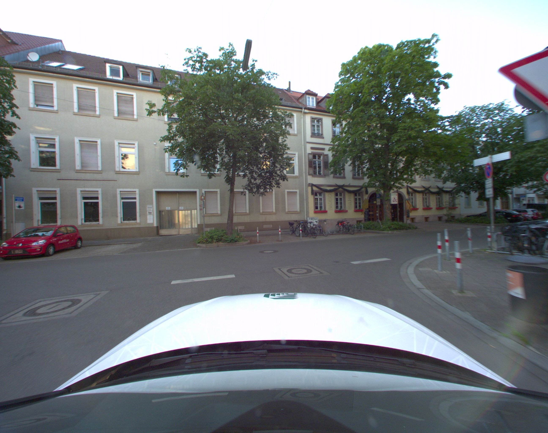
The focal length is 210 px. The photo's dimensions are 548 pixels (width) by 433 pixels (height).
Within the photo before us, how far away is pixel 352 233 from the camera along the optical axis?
1544cm

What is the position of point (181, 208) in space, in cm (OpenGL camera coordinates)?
(-824, 56, -1758)

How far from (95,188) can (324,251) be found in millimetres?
17244

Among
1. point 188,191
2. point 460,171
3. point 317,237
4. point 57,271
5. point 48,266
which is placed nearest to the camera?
point 57,271

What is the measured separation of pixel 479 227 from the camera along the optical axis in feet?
57.1

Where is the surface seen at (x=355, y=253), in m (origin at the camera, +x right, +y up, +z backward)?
(2.96, -1.44, -7.86)

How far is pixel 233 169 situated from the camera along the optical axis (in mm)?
12727

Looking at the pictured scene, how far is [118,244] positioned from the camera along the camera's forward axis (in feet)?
44.7

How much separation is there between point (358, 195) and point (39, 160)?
2696cm

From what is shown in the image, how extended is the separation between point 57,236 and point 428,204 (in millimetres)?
34242

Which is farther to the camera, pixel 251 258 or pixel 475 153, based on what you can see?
pixel 475 153

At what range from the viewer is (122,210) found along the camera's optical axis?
1600 cm

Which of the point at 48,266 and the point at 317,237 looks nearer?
the point at 48,266

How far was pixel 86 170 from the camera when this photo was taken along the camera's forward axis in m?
15.2

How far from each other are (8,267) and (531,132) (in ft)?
47.1

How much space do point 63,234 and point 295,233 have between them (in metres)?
14.0

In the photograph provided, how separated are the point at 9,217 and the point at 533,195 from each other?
62496 mm

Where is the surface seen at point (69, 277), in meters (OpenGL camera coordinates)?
(-5.88, -1.72, -5.80)

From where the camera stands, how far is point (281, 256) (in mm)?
7653

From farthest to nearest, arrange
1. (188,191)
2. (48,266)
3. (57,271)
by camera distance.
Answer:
1. (188,191)
2. (48,266)
3. (57,271)

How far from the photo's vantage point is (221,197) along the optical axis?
709 inches

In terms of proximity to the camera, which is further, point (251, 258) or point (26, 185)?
point (26, 185)

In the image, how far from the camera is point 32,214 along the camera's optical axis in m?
14.1
